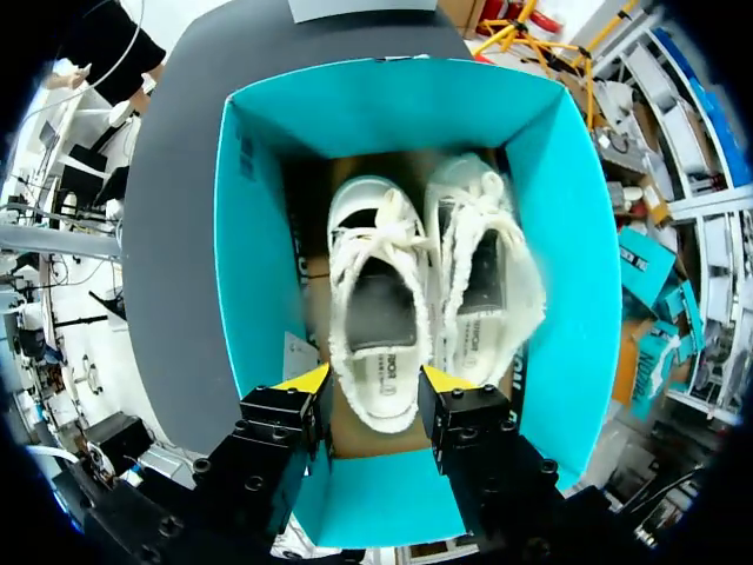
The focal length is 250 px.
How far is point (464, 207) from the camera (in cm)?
20.5
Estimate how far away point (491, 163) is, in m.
0.262
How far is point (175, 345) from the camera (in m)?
0.275
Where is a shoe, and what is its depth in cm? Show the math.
Location: (380, 332)
Opposite edges: (332, 305), (425, 303)
Size in pixels = sqrt((425 - 332)**2 + (305 - 303)**2) = 93 px
True size ~ 7.1 cm
Distance from the camera = focal length * true size / size in pixels = 250 * 7.1 / 93 = 19.1 cm
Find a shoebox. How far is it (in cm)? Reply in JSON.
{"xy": [304, 130], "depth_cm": 19.1}
